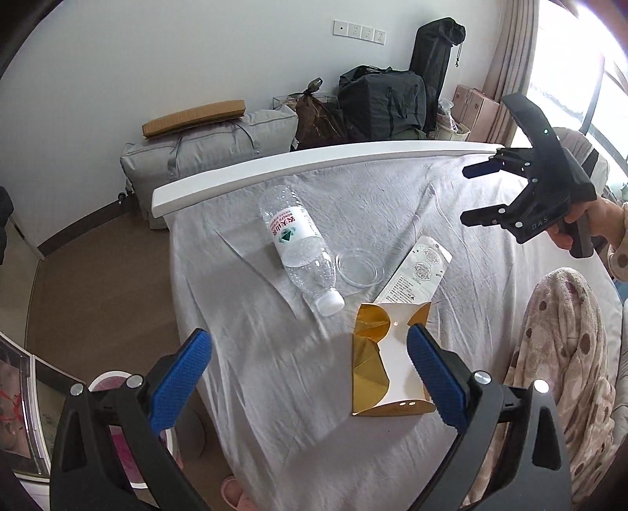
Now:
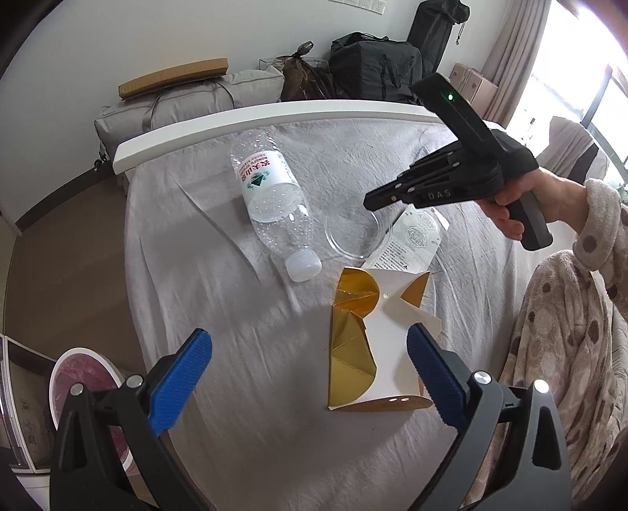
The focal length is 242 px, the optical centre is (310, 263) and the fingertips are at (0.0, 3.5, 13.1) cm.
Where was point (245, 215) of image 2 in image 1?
[278, 261]
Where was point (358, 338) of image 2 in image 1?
[374, 358]
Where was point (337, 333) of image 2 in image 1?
[358, 355]
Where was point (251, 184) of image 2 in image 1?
[281, 239]
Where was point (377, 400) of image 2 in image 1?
[390, 404]
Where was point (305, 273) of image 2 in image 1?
[331, 309]
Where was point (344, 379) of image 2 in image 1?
[364, 390]
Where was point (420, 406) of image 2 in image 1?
[427, 410]
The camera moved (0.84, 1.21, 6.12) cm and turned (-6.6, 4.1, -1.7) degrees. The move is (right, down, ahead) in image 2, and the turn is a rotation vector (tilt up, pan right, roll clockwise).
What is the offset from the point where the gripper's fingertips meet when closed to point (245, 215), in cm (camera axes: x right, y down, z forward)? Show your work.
Same point in image 1: (278, 261)
Lens distortion: too large to triangulate
Estimated depth ≈ 27.8 cm
Right of the camera ≈ -7.7 cm
Down from the camera ≈ -5.7 cm
From the fingertips = (right, down, depth) - fingertips = (-7.7, -5.7, 27.8) - (0.0, 3.5, 13.1) = (-7.7, -9.2, 14.7) cm
Is that point where the fingertips would close? no
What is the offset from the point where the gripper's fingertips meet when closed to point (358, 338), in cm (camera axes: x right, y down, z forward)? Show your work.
Same point in image 1: (374, 358)
Lens distortion: too large to triangulate
Estimated depth ≈ 20.0 cm
Right of the camera ≈ 4.2 cm
Down from the camera ≈ 6.5 cm
From the fingertips = (right, down, depth) - fingertips = (4.2, 6.5, 20.0) - (0.0, 3.5, 13.1) = (4.2, 3.0, 6.9) cm
Is that point where the fingertips would close? no
